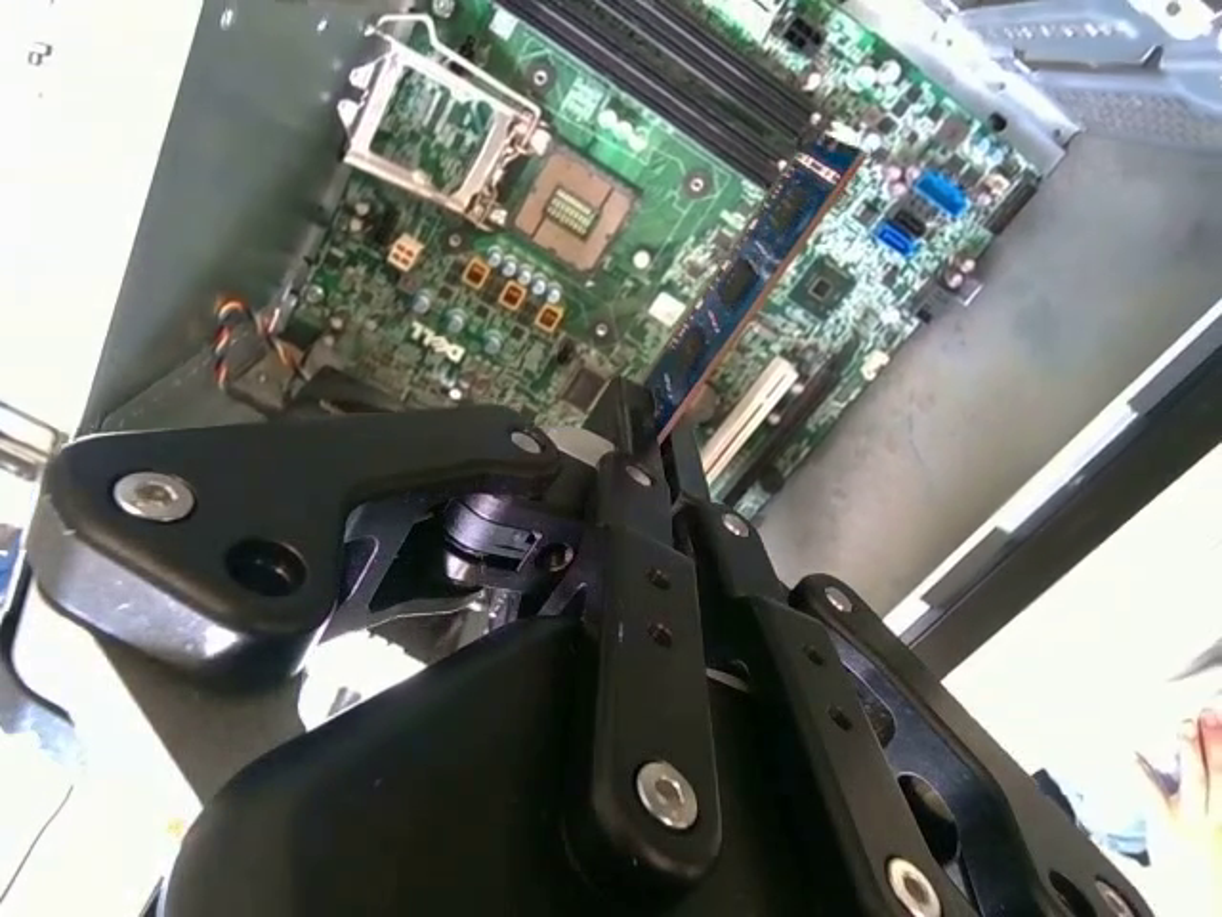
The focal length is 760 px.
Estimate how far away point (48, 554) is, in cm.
6.6
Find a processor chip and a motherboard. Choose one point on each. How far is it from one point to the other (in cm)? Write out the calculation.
Processor chip: at (575, 209), depth: about 31.9 cm
Motherboard: at (566, 167), depth: about 30.9 cm
Difference across the image: about 1.5 cm
Depth difference = 31.9 - 30.9 = 1.0 cm
Distance = sqrt(difference across the image^2 + depth difference^2) = sqrt(1.5^2 + 1.0^2) = 1.8 cm
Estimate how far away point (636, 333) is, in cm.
34.7
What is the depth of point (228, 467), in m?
0.078
